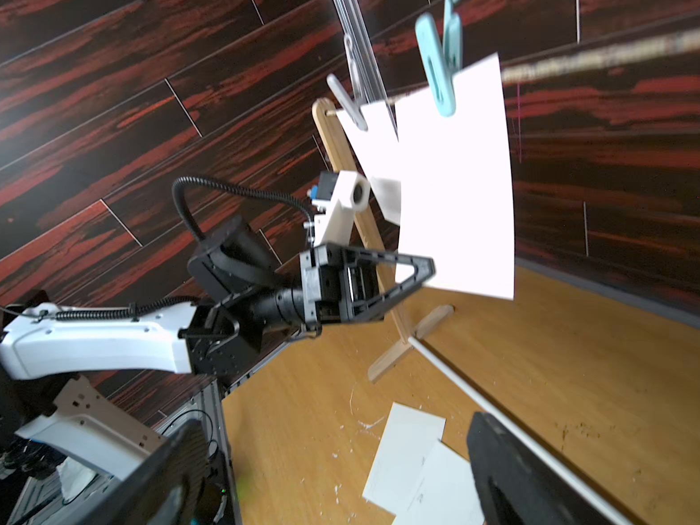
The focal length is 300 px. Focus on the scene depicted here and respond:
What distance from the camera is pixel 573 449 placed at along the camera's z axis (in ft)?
1.33

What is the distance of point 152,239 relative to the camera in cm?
64.2

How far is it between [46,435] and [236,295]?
0.30m

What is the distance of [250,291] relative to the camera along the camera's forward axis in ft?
0.99

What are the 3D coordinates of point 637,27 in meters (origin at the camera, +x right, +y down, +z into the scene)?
(0.317, -0.243, 0.352)

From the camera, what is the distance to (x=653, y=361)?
448 millimetres

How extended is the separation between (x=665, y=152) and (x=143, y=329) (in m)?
0.65

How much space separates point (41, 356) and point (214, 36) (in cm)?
60.6

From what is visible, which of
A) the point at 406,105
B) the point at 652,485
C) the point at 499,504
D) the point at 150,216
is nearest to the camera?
the point at 499,504

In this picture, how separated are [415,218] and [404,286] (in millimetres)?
60

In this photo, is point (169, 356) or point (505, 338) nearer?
point (169, 356)

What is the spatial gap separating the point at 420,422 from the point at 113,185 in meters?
0.72

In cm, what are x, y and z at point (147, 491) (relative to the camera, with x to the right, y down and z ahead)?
(-5.0, 5.3, 7.1)

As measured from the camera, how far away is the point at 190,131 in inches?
24.42

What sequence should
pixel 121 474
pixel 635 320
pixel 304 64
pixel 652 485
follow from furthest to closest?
pixel 304 64 → pixel 635 320 → pixel 121 474 → pixel 652 485

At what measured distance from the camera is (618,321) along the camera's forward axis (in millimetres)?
507

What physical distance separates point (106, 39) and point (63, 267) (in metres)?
0.42

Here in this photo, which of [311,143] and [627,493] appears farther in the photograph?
[311,143]

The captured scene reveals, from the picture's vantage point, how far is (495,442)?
81 millimetres

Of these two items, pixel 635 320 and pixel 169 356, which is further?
pixel 635 320

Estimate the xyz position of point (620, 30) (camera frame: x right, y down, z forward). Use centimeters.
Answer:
(30.9, -24.9, 36.4)

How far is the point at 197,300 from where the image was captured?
34.3 cm

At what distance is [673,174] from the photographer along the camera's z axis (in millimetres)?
405
